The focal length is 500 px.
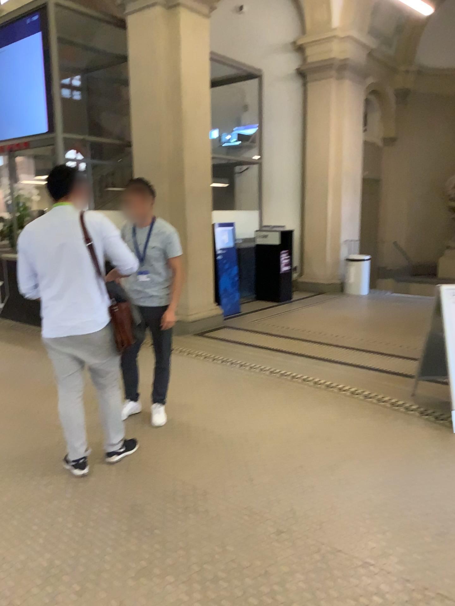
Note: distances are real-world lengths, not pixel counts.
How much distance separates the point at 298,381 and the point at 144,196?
7.17 ft

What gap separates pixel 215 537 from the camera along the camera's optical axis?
240 centimetres

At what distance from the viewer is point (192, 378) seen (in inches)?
185

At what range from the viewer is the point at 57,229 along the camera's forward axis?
275 cm

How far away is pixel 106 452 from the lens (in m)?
3.12

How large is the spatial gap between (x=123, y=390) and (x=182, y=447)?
0.92m

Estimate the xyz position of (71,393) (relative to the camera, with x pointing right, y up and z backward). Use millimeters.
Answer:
(-926, -541, -2961)

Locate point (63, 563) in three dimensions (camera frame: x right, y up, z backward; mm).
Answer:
(-730, -1166, -2234)

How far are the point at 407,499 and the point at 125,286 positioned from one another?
2120 millimetres

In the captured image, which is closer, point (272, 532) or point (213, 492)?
point (272, 532)

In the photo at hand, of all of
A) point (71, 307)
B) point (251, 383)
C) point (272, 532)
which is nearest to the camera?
point (272, 532)

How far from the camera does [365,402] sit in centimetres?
407

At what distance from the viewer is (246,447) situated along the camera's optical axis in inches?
131

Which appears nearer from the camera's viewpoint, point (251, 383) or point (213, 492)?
point (213, 492)

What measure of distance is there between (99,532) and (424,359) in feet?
10.1

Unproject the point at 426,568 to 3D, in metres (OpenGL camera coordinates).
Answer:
(0.86, -1.16, -2.19)

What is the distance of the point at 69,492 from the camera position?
2.81 m

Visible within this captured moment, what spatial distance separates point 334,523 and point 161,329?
5.73ft

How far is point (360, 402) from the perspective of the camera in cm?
407

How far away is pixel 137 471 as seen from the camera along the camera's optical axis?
9.92ft

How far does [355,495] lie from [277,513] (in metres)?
0.48

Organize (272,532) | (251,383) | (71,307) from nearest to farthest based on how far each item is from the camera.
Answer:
(272,532)
(71,307)
(251,383)
